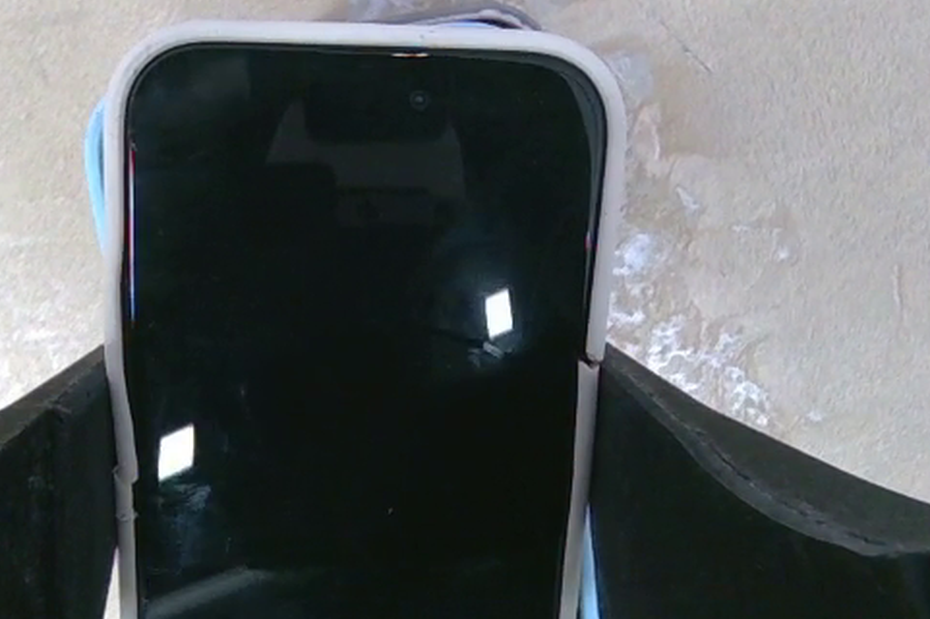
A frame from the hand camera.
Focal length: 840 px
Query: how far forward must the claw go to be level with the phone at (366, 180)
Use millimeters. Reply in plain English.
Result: Along where the gripper points, the separation between its tips and the phone at (366, 180) is 8 millimeters.
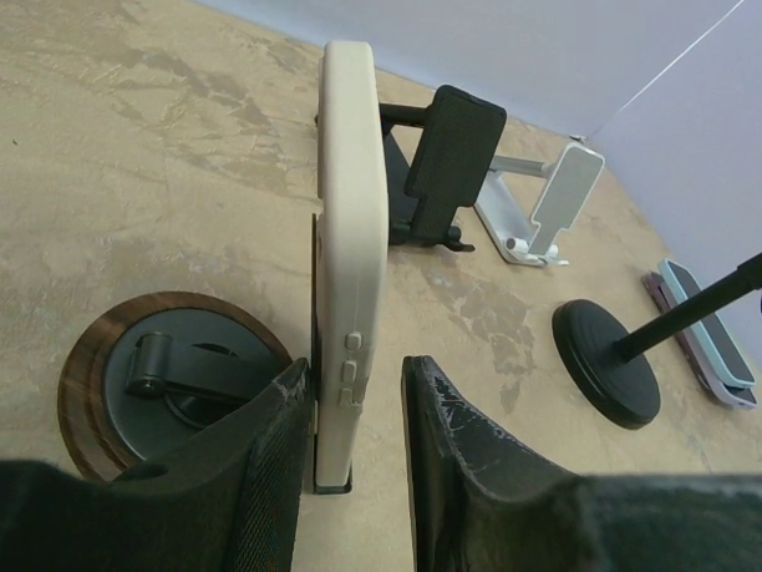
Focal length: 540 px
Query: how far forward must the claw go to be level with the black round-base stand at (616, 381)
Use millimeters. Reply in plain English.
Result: Along where the gripper points, the separation between its tips and the black round-base stand at (616, 381) is 132 millimeters.
